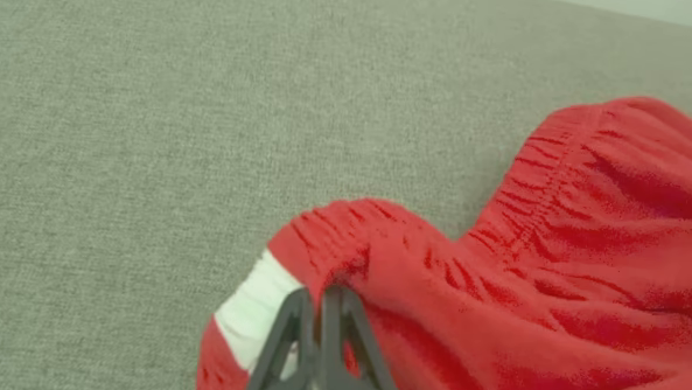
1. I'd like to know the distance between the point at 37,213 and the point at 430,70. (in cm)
18.1 cm
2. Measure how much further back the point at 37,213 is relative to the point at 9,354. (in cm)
3.4 cm
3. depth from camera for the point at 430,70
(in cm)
27.6 cm
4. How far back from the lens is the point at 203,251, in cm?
17.5 cm
